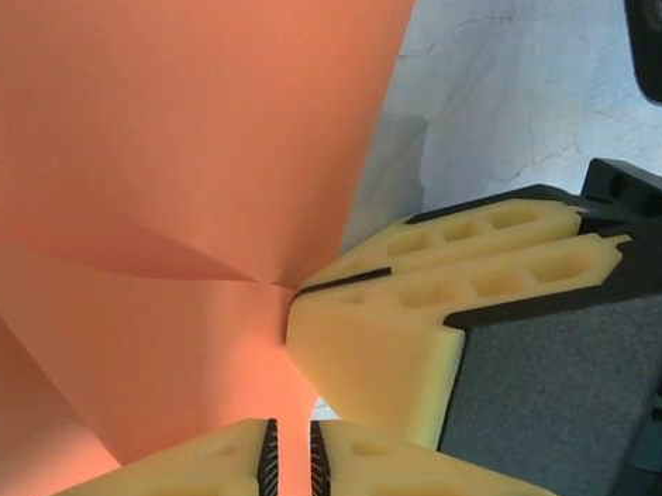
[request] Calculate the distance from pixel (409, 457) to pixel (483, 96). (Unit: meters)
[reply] 0.110m
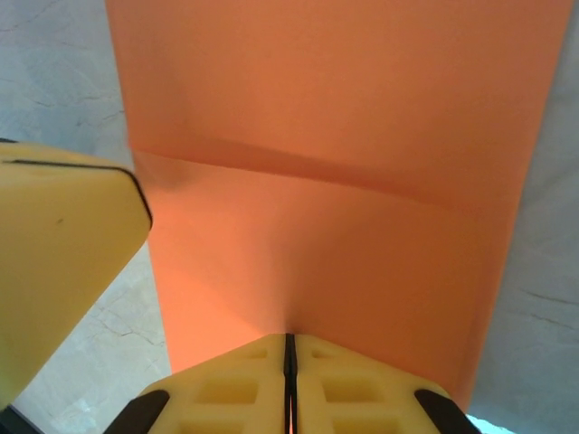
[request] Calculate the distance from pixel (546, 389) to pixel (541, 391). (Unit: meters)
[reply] 0.001m
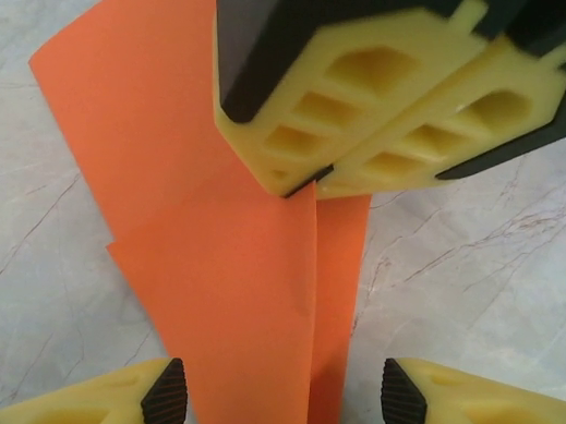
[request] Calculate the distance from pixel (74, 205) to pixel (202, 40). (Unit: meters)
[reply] 0.075m
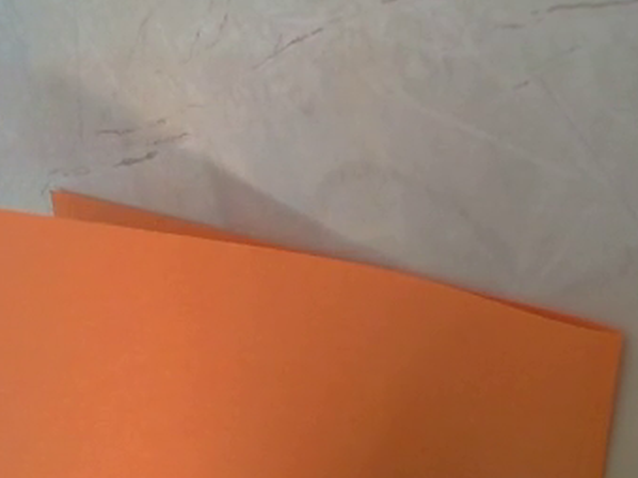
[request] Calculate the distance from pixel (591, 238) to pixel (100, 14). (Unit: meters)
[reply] 0.077m
